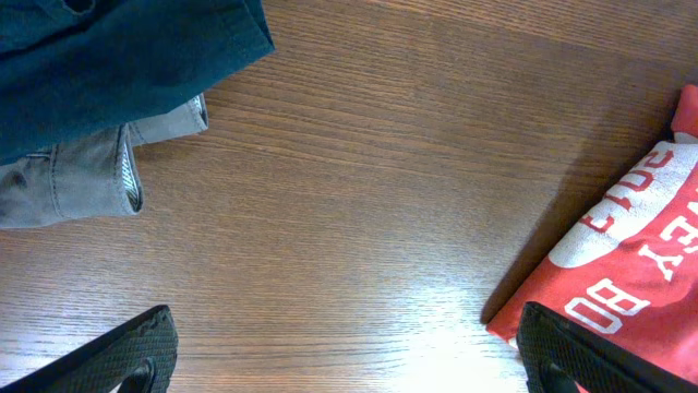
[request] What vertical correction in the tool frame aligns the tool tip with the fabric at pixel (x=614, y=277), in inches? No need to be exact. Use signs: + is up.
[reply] -4
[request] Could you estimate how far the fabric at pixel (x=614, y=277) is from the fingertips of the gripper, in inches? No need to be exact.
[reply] 10
